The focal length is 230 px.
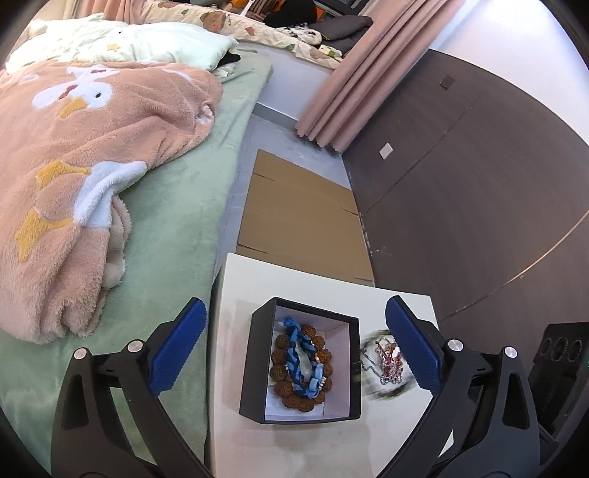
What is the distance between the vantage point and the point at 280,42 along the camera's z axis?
1.075m

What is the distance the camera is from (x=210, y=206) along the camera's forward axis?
307 mm

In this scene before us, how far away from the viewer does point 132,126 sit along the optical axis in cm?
22.2

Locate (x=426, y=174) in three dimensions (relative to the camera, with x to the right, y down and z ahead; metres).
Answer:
(0.651, -0.302, 0.954)

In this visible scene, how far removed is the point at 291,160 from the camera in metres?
1.361

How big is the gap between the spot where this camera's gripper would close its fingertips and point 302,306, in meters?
0.095

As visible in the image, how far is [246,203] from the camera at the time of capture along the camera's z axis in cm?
96.8

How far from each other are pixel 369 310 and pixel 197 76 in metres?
0.574

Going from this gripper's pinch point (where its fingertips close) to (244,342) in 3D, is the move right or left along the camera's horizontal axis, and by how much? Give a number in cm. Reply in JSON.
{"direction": "left", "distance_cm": 5.3}

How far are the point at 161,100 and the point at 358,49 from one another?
133.8 centimetres

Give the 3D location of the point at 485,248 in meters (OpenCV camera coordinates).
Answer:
(0.694, 0.044, 0.606)

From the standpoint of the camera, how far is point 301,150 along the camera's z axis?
1.507 meters

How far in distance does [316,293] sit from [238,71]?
2.761 ft

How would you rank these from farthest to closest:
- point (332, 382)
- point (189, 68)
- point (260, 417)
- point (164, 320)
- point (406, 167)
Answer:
1. point (406, 167)
2. point (189, 68)
3. point (332, 382)
4. point (164, 320)
5. point (260, 417)

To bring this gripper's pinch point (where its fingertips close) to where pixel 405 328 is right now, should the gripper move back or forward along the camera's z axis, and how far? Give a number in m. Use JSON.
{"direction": "back", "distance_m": 0.046}

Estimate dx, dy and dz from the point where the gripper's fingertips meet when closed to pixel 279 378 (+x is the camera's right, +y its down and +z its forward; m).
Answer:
(-0.015, 0.108, 0.064)

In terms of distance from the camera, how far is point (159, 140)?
27.3 cm

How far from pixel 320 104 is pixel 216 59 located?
3.222 ft

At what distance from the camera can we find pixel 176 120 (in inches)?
12.42

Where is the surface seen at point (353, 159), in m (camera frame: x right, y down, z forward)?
(0.448, -0.579, 1.604)

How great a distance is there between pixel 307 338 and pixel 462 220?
84.3 centimetres

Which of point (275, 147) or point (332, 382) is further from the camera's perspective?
point (275, 147)

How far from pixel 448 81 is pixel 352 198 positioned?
3.378 feet

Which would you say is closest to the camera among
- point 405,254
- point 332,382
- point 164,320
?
point 164,320

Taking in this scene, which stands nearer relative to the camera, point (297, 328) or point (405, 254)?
point (297, 328)

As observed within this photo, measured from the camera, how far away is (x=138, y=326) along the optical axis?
170 mm

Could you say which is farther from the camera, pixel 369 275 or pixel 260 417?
pixel 369 275
